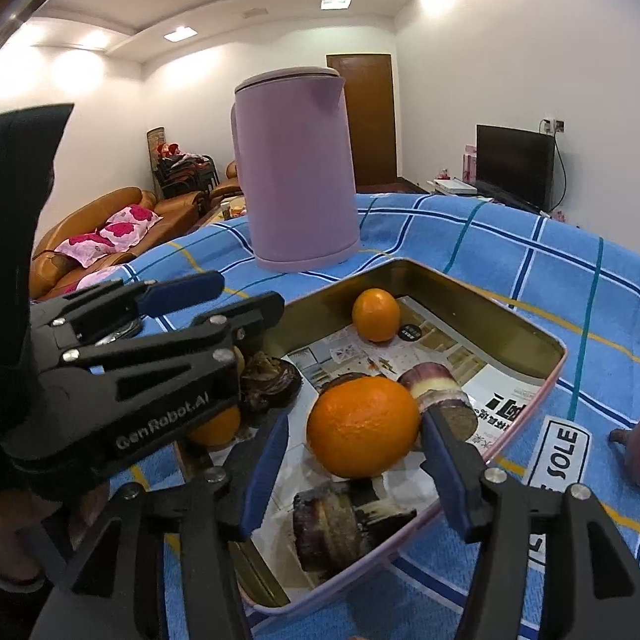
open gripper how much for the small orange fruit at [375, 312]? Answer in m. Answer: I'd put it at 0.034 metres.
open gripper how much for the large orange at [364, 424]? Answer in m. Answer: I'd put it at 0.043 metres.
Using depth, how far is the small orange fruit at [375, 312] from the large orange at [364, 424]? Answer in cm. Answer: Estimated: 11.7 centimetres.
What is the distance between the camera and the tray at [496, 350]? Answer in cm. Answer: The tray at [496, 350] sits about 20.0 centimetres away.
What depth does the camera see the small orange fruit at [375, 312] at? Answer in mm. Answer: Somewhere near 211 millimetres.
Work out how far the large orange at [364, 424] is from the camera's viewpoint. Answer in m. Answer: About 0.105 metres from the camera.
